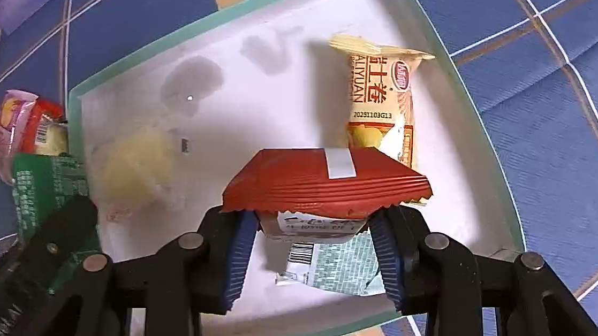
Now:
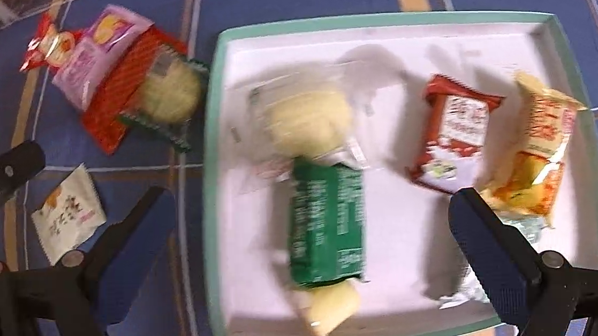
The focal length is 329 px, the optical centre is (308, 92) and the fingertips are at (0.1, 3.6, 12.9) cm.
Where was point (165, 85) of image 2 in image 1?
[47, 148]
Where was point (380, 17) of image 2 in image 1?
[191, 28]
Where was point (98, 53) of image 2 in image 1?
[6, 135]
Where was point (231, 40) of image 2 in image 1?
[80, 96]
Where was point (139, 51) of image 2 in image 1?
[33, 123]
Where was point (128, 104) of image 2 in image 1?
[31, 170]
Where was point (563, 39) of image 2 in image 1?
out of view
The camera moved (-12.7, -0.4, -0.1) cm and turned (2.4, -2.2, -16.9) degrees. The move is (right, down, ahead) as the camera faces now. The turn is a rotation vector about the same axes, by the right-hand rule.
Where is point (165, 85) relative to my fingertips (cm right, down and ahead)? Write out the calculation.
Match in image 1: (47, 148)
Lens distortion: too large to triangulate
Depth by eye ≈ 23.9 cm
Right of the camera ≈ -11.2 cm
Down from the camera ≈ -0.6 cm
From the fingertips = (right, down, depth) - fingertips = (-11.2, -0.6, 23.9) - (0.1, 3.6, 12.9) = (-11.3, -4.2, 11.0) cm
Between the fingers? no
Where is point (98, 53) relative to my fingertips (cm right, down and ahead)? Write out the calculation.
Match in image 1: (6, 135)
Lens distortion: too large to triangulate
Depth by eye ≈ 25.2 cm
Right of the camera ≈ -19.0 cm
Down from the camera ≈ -3.5 cm
From the fingertips = (right, down, depth) - fingertips = (-19.0, -3.5, 25.2) - (0.1, 3.6, 12.9) = (-19.1, -7.1, 12.3) cm
Between the fingers? no
